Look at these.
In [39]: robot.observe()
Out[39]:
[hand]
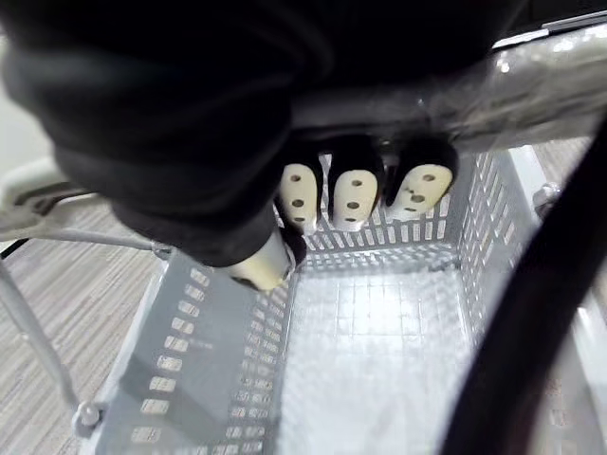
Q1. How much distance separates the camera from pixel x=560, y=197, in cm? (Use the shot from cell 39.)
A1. 9 centimeters or so.

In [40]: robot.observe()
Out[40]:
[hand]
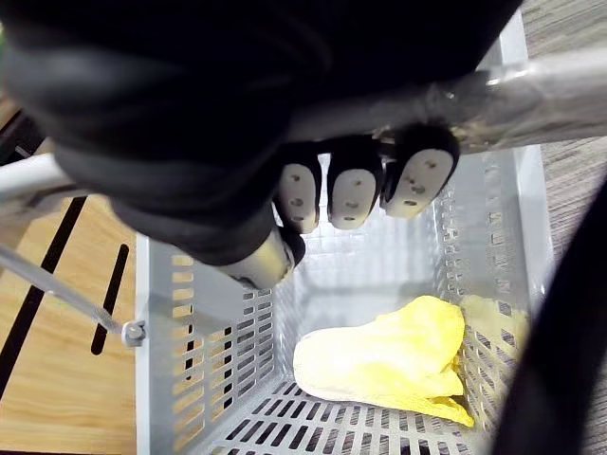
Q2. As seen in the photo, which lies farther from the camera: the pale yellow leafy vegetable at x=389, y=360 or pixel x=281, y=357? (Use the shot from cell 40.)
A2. Pixel x=281, y=357 is the more distant one.

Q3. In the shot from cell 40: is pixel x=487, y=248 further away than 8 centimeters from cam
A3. yes

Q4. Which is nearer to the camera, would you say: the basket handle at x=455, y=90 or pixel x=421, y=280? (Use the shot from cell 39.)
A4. Going with the basket handle at x=455, y=90.

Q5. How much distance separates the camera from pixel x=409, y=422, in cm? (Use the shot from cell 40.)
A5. I'd estimate 23 centimeters.

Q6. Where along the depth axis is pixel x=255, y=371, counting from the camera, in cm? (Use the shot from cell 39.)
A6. About 30 centimeters from the camera.

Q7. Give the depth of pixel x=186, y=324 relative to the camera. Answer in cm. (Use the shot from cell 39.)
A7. Somewhere near 22 centimeters.

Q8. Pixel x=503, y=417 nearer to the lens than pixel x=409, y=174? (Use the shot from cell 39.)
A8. no

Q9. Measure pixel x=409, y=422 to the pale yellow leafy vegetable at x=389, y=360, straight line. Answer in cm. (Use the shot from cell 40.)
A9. Straight line: 5 centimeters.

